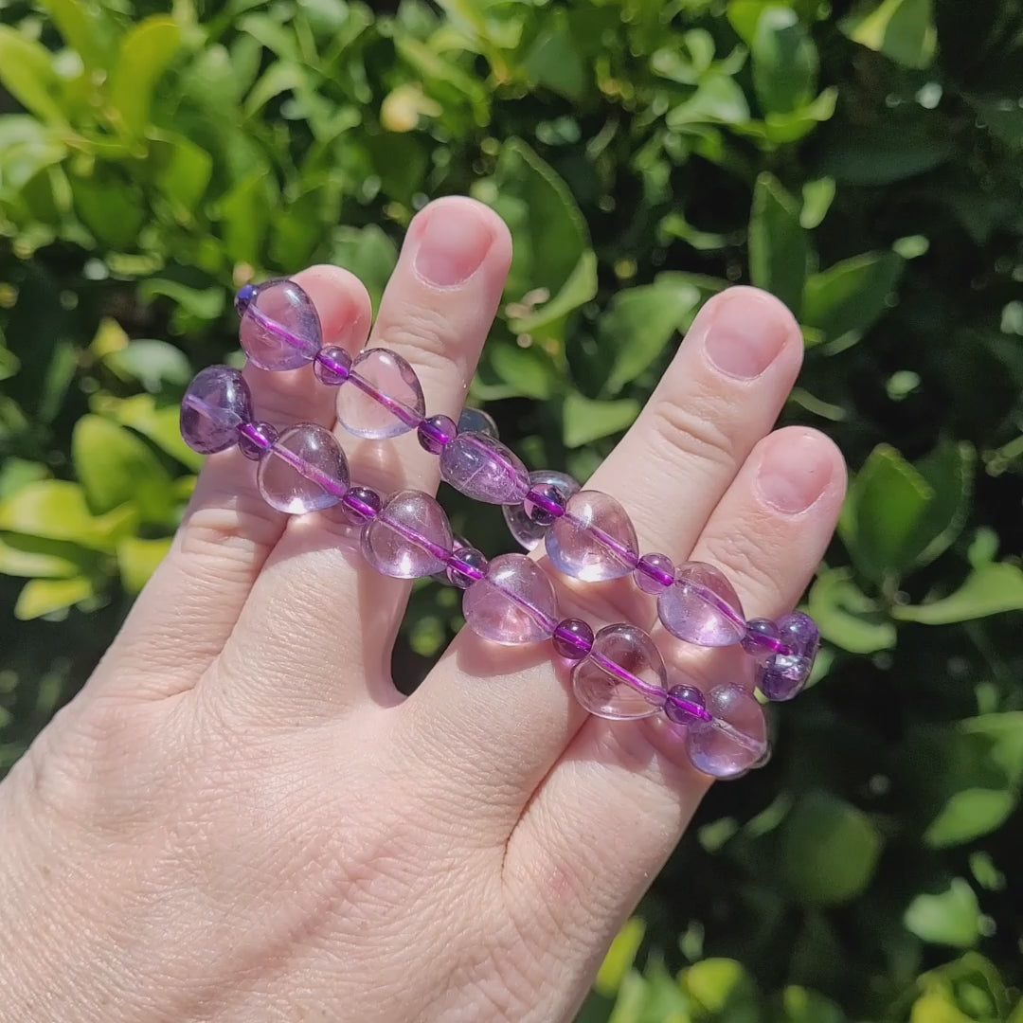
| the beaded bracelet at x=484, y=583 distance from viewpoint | 20.0 centimeters. |
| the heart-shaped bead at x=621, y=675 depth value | 19.9 centimeters. |
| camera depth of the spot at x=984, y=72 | 21.1 centimeters. |
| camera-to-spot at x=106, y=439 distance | 21.9 centimeters. |
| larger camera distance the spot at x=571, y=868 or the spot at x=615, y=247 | The spot at x=615, y=247. |
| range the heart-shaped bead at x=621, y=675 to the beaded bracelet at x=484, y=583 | 2.0 centimeters. |
